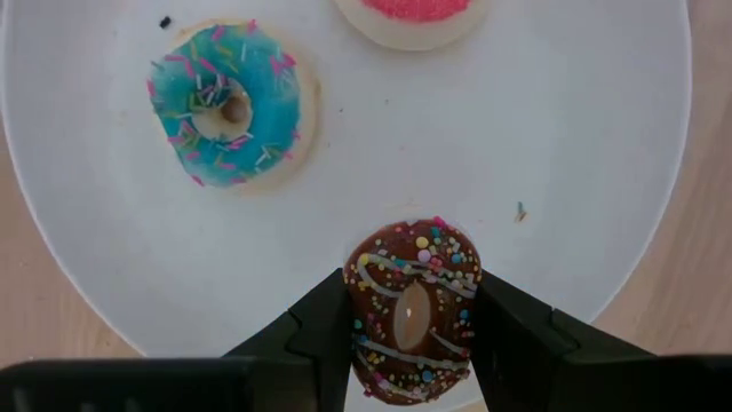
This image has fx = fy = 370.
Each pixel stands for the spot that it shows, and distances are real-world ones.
Query: Measure how far pixel 499,38 and pixel 126,262 are from each other.
Result: The segment joining pixel 499,38 and pixel 126,262 has a length of 0.14 metres.
Query: Taking depth into account, what's the distance between pixel 463,70 and pixel 603,128?
Result: Between pixel 463,70 and pixel 603,128, the distance is 0.05 metres.
Query: Not the pixel distance, the real one: how far is pixel 388,366 from pixel 239,89?
Result: distance from pixel 388,366 to pixel 239,89 is roughly 0.08 metres
Query: Estimate how far from the lens pixel 388,366 is.
Result: In camera coordinates, pixel 388,366 has a depth of 0.09 metres.
Query: Tell me the distance from the viewpoint to pixel 603,128.
Result: The camera sees pixel 603,128 at a depth of 0.12 metres.
Query: For this image, determine the depth of pixel 145,221.
Result: Pixel 145,221 lies at roughly 0.12 metres from the camera.
